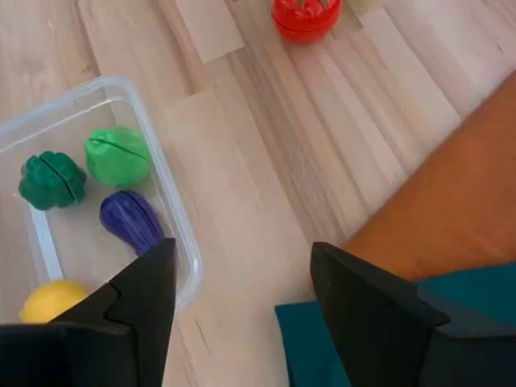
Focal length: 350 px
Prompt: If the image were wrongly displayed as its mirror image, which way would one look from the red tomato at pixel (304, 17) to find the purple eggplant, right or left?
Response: Right.

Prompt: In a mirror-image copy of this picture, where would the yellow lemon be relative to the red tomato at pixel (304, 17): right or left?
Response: Right.

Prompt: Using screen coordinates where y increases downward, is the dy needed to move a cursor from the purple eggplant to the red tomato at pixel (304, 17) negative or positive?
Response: Negative.

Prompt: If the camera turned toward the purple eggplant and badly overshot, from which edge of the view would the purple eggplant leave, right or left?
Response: Right.

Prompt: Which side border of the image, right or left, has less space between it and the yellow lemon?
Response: Left.

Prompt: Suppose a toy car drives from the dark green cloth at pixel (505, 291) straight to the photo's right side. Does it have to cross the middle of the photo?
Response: No.

